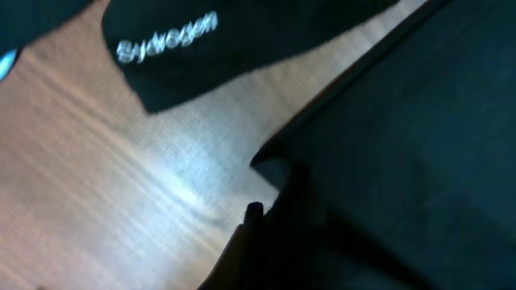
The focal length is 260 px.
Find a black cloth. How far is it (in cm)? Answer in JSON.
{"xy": [400, 139], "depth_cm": 14.5}
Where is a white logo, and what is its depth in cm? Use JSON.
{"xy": [151, 47], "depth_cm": 13.3}
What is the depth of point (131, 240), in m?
0.203
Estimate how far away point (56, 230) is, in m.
0.212
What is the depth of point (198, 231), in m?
0.190
